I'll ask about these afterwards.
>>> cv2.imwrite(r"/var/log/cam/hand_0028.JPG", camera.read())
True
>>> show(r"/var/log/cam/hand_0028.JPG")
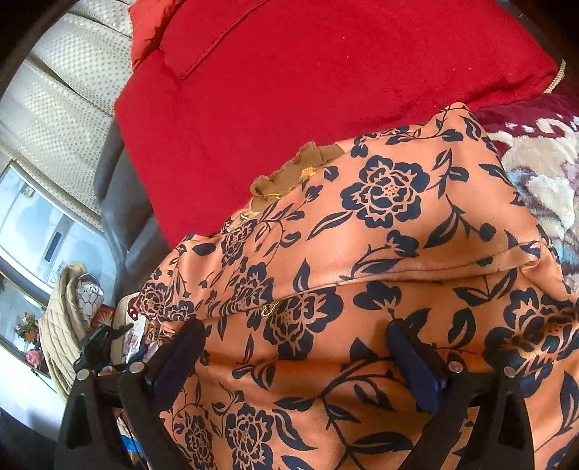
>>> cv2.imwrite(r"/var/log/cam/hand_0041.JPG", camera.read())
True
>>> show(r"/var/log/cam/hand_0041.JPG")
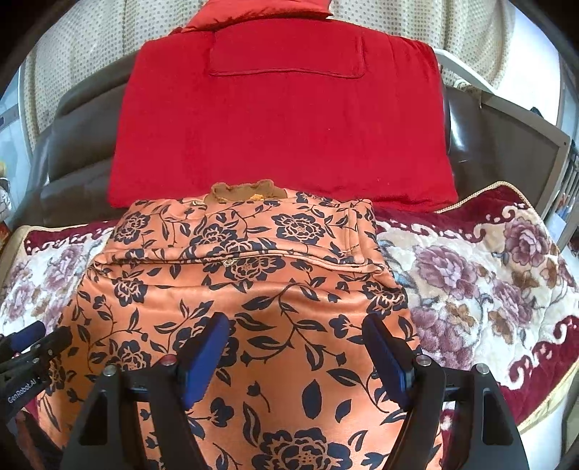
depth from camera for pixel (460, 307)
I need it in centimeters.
23.5
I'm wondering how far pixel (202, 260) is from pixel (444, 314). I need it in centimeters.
31.6
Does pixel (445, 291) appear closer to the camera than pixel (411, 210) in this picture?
yes
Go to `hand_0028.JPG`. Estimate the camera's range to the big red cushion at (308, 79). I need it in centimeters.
22.6
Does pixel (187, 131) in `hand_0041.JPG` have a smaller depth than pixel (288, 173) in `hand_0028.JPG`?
no
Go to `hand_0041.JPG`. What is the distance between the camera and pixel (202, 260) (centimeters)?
26.5
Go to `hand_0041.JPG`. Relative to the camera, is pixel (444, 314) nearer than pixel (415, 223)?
yes
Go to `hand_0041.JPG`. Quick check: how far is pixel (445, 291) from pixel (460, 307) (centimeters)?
3.4
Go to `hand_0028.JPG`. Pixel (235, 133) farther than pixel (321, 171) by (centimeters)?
10.0
